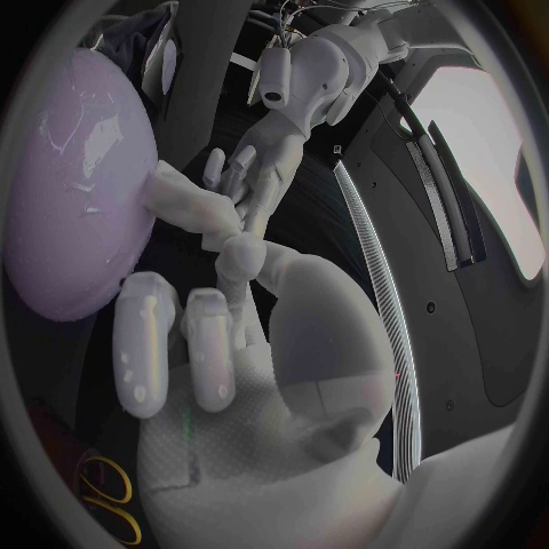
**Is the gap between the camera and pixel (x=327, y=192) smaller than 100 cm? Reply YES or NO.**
NO

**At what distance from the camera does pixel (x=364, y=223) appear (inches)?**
71.2 in

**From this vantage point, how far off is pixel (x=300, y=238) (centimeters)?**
114.7 cm

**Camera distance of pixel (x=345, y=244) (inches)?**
60.2 in

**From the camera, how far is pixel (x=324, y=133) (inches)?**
92.4 in

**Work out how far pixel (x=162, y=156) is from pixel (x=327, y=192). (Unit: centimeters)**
202.6 cm

